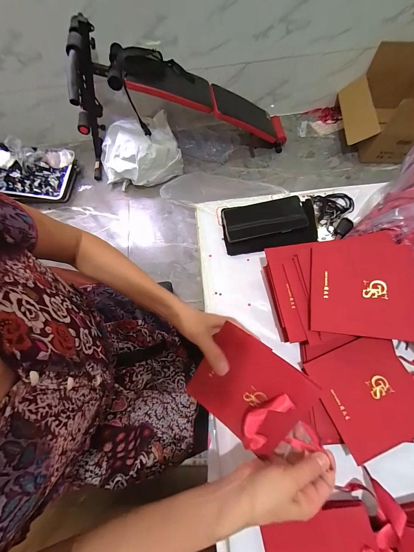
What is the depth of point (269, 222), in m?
0.495
